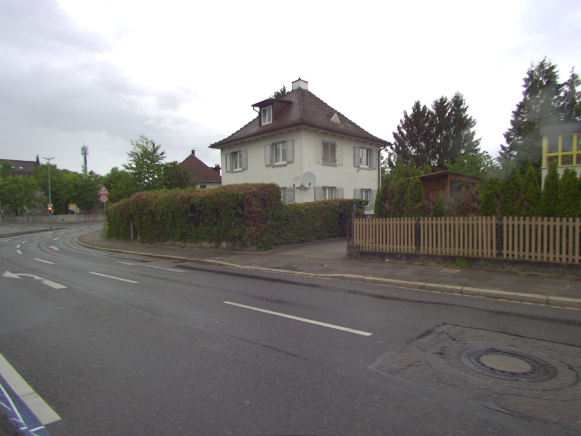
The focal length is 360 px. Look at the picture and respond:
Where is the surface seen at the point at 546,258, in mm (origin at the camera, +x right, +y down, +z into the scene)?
(5890, 901, 8258)

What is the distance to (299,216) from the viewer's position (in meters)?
15.5

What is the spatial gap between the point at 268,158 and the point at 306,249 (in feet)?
31.2

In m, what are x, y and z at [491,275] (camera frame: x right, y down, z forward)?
(4.41, 1.23, 7.91)

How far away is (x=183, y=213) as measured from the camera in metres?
16.7

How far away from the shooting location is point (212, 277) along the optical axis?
15.6 m

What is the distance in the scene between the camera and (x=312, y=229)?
1637cm

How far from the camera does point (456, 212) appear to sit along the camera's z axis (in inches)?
396

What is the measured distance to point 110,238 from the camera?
95.7 feet

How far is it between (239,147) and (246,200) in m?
11.4

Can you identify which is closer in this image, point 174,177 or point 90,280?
point 90,280

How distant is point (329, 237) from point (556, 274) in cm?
1048

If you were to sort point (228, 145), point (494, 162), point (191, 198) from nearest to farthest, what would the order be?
point (191, 198)
point (228, 145)
point (494, 162)

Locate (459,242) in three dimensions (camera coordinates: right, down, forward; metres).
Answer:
(4.58, 0.65, 9.75)

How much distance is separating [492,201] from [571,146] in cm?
1850

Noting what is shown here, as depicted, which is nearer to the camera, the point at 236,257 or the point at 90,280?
the point at 90,280

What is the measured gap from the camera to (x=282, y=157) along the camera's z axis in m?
21.8

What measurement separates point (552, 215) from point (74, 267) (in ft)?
46.8

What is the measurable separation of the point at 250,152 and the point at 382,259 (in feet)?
49.8

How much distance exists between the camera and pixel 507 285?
23.0 ft

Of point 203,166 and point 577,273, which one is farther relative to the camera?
point 203,166

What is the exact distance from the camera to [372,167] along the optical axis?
24755 millimetres

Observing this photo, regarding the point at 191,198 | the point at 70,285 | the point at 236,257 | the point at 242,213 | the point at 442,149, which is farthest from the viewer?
the point at 442,149
